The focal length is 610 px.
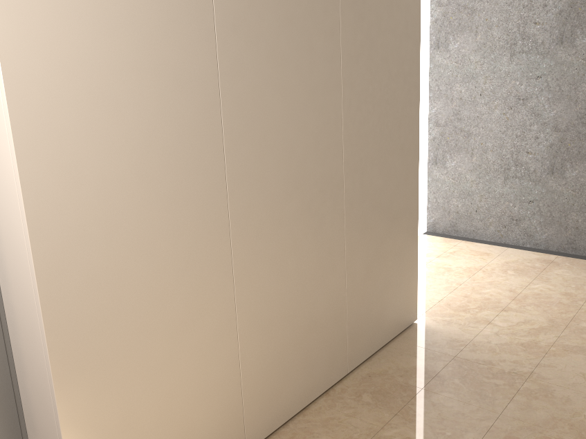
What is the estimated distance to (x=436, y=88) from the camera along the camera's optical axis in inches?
209

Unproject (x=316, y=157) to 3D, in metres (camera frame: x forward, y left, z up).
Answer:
(2.77, -0.11, 0.28)

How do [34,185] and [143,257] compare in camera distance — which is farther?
[143,257]

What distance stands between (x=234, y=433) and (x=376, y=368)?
3.36ft

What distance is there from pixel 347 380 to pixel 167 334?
133 centimetres

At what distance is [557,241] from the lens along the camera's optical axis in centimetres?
498

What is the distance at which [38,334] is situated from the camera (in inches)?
72.0

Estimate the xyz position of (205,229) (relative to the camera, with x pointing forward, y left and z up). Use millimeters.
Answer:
(2270, 325, -36)

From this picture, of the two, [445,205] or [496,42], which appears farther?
[445,205]

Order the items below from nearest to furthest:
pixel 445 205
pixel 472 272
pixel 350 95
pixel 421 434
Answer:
pixel 421 434 < pixel 350 95 < pixel 472 272 < pixel 445 205

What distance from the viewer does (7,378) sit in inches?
77.4

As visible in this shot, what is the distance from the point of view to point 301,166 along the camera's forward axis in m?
2.68

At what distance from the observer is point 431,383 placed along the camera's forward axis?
3.14m

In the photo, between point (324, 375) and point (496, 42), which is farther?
point (496, 42)

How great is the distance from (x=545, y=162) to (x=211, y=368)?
3.57 metres

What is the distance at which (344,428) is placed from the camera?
281cm

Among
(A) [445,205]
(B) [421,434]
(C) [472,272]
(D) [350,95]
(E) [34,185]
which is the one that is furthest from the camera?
(A) [445,205]

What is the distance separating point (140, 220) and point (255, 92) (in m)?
0.71

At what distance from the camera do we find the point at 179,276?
2199 mm

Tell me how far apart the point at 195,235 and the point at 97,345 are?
1.69 ft

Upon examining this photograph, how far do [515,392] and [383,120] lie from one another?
1.52m

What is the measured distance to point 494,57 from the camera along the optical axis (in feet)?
16.2

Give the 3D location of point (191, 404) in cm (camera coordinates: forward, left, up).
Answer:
(233, 39, -71)
